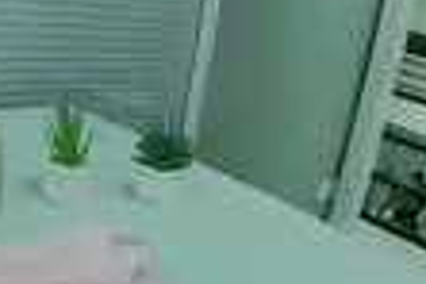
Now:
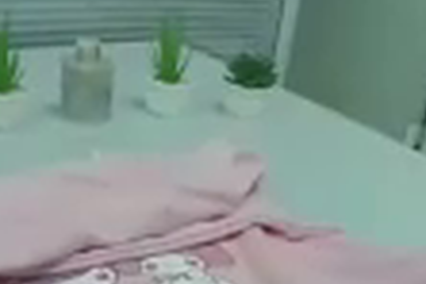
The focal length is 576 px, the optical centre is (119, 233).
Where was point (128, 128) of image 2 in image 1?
[19, 219]
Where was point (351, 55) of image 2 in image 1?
[261, 113]
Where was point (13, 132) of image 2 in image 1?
out of view
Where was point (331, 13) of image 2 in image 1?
[241, 70]
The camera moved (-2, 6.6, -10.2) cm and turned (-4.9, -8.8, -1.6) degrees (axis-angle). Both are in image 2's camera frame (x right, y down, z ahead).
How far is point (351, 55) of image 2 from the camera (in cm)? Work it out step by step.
In image 1: (261, 113)
Lens distortion: too large to triangulate
Estimated depth ≈ 185.8 cm
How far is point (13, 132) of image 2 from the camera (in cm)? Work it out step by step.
In image 1: out of view, so can't triangulate
Estimated depth ≈ 67.7 cm
